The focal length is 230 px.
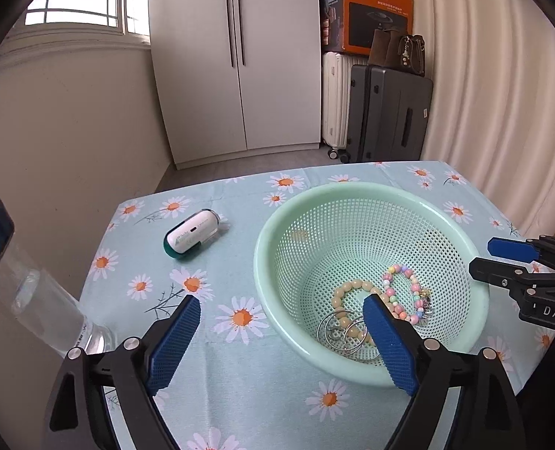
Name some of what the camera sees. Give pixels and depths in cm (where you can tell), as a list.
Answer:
- white cupboard (238,70): 110.0 cm
- green mesh basket (355,210)
- clear bottle (26,295)
- orange box (371,18)
- white-and-teal case (192,238): 27.2 cm
- cream bead bracelet (350,288)

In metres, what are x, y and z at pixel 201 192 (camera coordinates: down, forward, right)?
(-0.059, 0.396, -0.138)

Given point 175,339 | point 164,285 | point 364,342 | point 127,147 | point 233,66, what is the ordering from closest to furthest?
1. point 175,339
2. point 364,342
3. point 164,285
4. point 127,147
5. point 233,66

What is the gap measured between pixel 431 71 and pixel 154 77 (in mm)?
1566

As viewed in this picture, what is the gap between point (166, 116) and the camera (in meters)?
1.193

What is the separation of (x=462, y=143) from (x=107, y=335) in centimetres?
133.9

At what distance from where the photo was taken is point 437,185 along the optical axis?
0.389 m

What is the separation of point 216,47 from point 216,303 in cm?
136.6

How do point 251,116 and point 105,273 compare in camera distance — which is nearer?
point 105,273

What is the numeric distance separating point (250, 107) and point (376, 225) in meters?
1.285

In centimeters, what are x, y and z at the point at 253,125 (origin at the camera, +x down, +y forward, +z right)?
(-63.6, 135.3, -15.2)

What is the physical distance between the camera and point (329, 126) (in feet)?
4.398

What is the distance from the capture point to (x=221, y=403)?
0.490 feet

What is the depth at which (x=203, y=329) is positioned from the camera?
0.678 ft

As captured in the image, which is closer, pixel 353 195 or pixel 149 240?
pixel 353 195

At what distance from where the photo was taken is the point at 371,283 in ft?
0.737

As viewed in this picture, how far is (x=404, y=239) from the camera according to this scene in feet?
0.778

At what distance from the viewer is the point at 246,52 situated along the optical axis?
103.3cm
